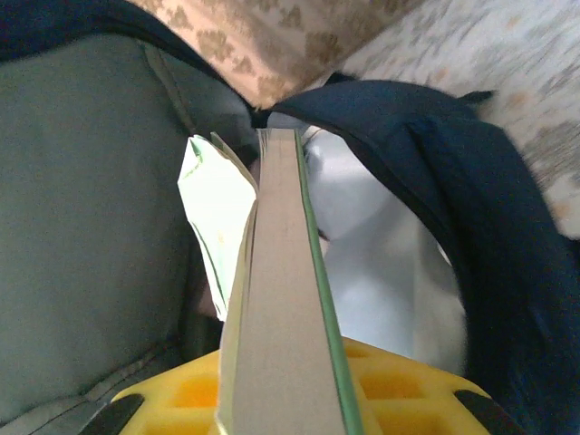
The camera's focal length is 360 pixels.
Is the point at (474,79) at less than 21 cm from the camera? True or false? False
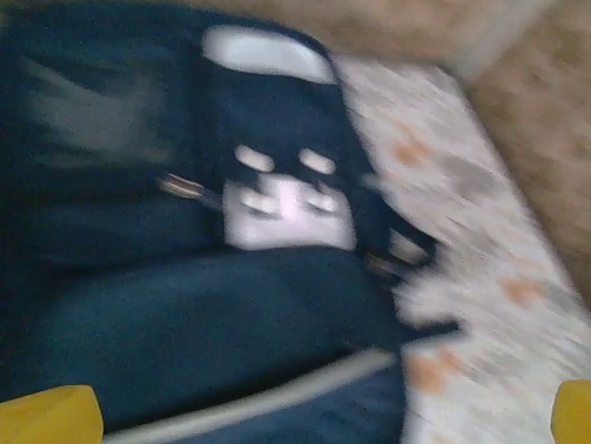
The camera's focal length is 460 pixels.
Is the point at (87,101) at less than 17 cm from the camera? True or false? False
